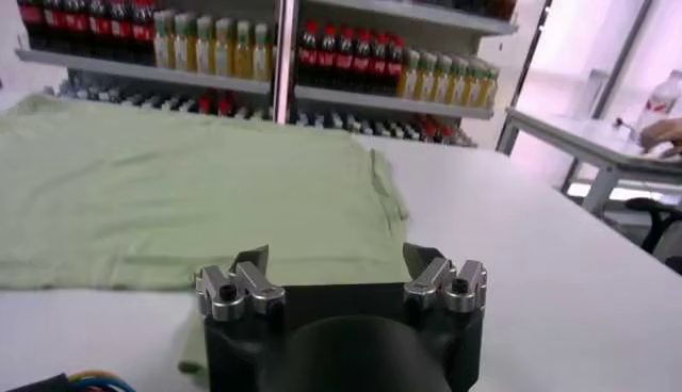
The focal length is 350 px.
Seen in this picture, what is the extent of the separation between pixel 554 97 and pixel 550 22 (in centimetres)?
46.5

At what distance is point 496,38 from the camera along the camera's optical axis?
1477 mm

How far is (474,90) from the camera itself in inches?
42.55

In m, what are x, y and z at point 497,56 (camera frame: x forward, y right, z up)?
(1.507, 0.653, 0.615)

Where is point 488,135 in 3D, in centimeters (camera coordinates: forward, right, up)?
(167.7, 68.3, 30.7)

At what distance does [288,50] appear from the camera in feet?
2.601

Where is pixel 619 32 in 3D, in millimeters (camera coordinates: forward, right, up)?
(2096, 1643, 1003)

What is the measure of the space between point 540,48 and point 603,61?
1.437ft

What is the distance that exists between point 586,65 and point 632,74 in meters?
0.315

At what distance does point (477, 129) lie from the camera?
165.1 centimetres

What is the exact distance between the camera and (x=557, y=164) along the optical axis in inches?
99.82

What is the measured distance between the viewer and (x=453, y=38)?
3.772 ft

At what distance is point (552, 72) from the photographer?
219.1cm

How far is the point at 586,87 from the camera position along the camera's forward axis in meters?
2.246

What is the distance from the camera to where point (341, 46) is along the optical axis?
96.1 cm

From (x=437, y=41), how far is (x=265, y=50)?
569 mm
